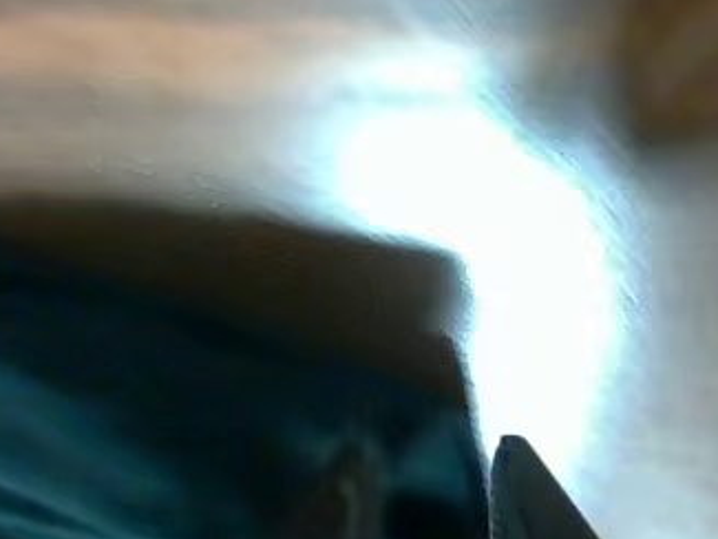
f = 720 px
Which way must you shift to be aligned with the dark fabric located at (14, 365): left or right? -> Left.
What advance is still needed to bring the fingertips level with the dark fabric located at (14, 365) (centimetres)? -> 4.9 centimetres.
